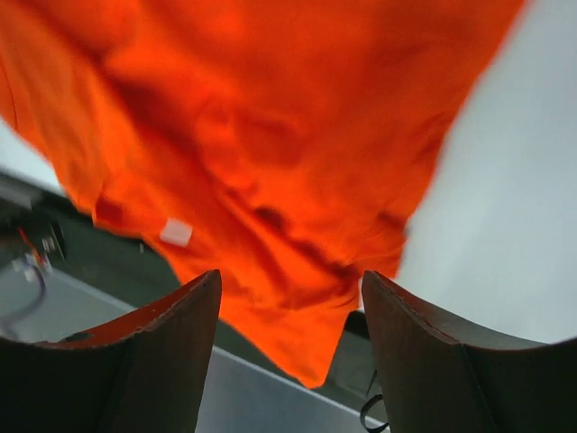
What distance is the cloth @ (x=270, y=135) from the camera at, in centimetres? 23.3
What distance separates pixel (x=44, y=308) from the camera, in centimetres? 61.1
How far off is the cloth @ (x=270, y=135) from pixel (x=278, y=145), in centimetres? 0.9
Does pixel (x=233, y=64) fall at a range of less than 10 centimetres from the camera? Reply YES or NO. NO
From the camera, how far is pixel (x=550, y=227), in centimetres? 21.7
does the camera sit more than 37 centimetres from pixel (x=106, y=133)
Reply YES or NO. NO
